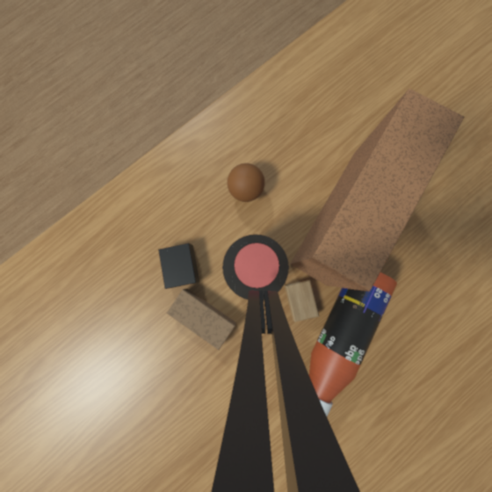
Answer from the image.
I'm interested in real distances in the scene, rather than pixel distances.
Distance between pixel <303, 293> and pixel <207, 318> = 107 millimeters
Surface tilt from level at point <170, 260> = 0°
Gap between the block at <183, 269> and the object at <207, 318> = 4 millimeters
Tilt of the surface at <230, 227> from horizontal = 0°
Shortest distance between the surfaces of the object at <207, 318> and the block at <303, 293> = 63 millimeters
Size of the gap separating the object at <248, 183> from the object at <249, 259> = 48 millimeters
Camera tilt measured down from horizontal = 84°
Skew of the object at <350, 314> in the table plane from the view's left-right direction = 63°
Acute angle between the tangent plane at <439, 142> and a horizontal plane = 0°
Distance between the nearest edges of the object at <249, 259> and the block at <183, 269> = 37 millimeters
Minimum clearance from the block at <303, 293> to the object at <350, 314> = 8 millimeters
